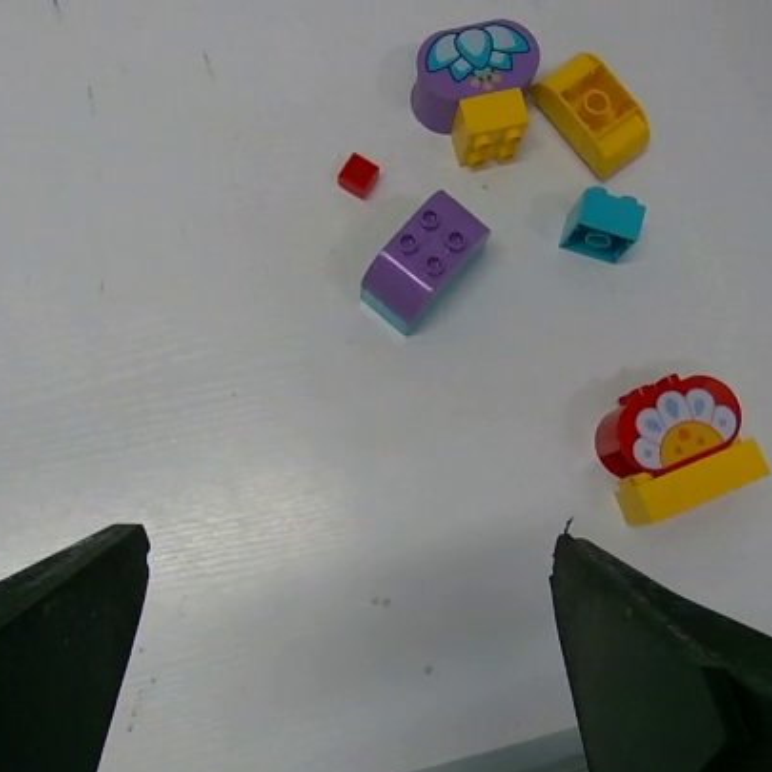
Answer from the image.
After a horizontal mirror of the image, is the small teal block at [601, 229] found to the left or right of the purple brick at [441, 239]?
=> left
Would the small teal block at [601, 229] sit on the left once the photo is rotated through 180 degrees?
=> yes
If this image were a map with north pointing up, which of the purple brick at [441, 239] or the yellow brick at [492, 122] would lie further north?
=> the yellow brick
